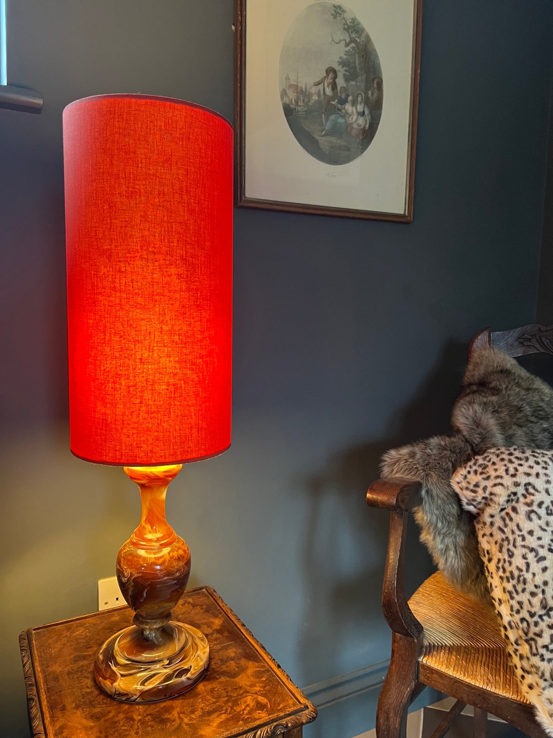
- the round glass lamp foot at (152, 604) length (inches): 12
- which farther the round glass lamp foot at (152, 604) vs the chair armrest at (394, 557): chair armrest
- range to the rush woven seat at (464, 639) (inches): 38
